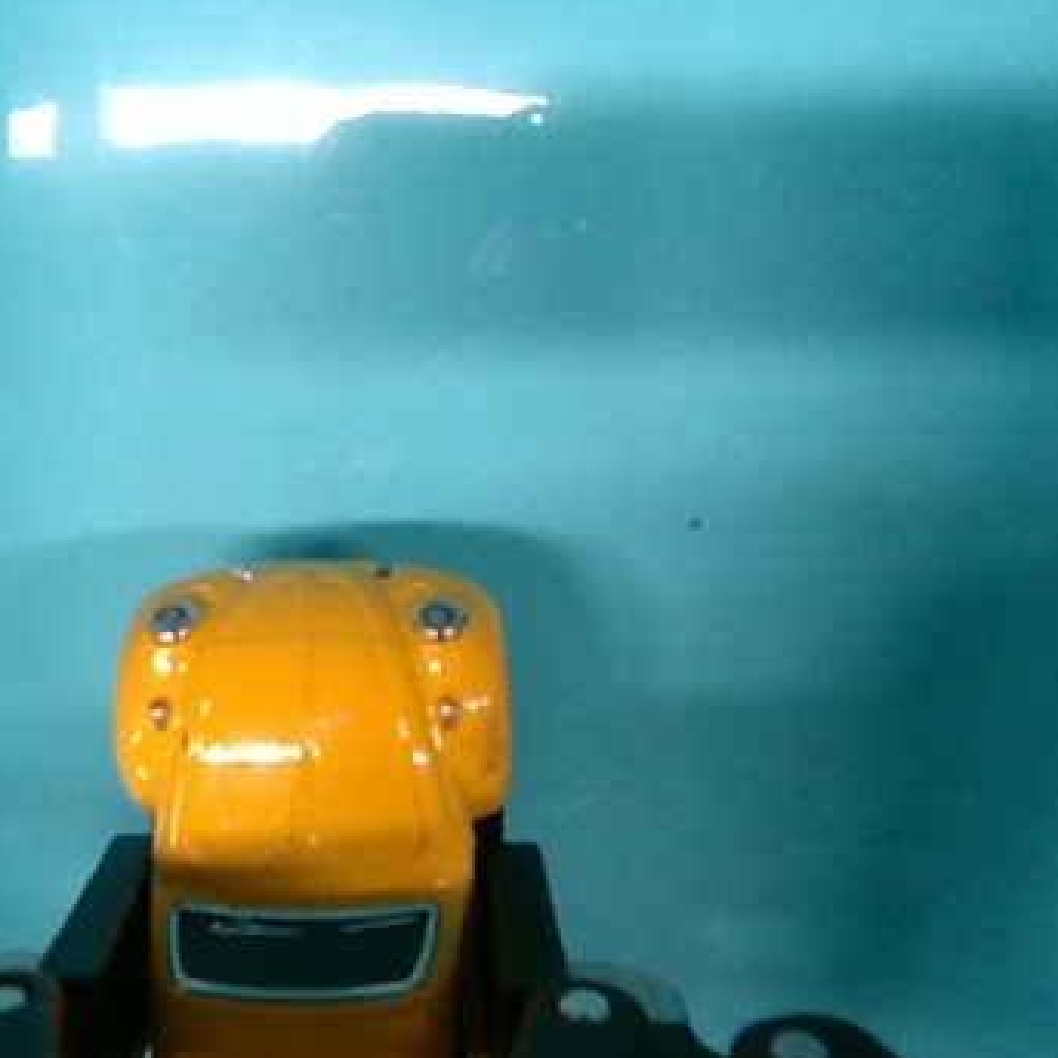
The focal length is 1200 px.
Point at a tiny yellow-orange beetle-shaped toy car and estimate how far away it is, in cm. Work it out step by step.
Location: (309, 707)
Edges: (152, 892), (467, 892)
Apparent size = 467 - 152 = 315 px
Real size ≈ 3.5 cm
Distance from the camera = focal length × real size / apparent size = 1200 × 3.5 / 315 = 13.3 cm
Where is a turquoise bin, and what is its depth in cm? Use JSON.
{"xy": [754, 205], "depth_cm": 16.2}
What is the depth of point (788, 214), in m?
0.162
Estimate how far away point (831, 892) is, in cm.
18.7
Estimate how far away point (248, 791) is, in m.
0.132
